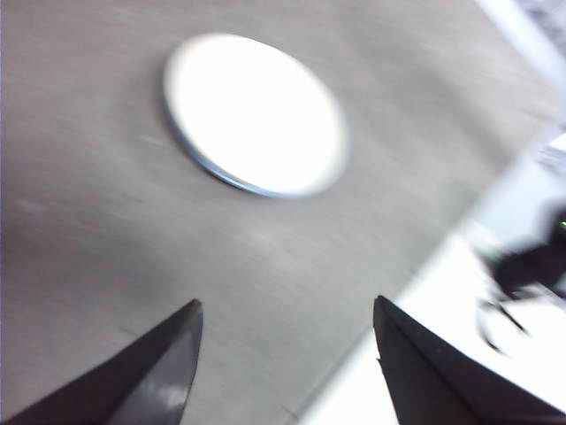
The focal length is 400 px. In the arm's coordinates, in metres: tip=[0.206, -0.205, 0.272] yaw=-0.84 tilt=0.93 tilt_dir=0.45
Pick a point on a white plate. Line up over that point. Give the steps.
White plate: at (255, 115)
Spot straight below the gripper: (184, 396)
Error right in the picture ≈ 0.043 m
Error up in the picture ≈ 0.304 m
Picture right, in the arm's axes = (cos(yaw), sin(yaw)) = (cos(-0.84), sin(-0.84)) = (0.667, -0.745)
Picture up, in the arm's axes = (-sin(yaw), cos(yaw)) = (0.745, 0.667)
Move = error right · picture right + error up · picture up = 0.043 · (0.667, -0.745) + 0.304 · (0.745, 0.667) = (0.255, 0.171) m
Goal = tip + move = (0.206, -0.205) + (0.255, 0.171) = (0.461, -0.034) m
Length of the move = √(0.255² + 0.171²) = 0.307 m
Lined up already (within 0.02 m)? 0.307 ≥ 0.02, so no
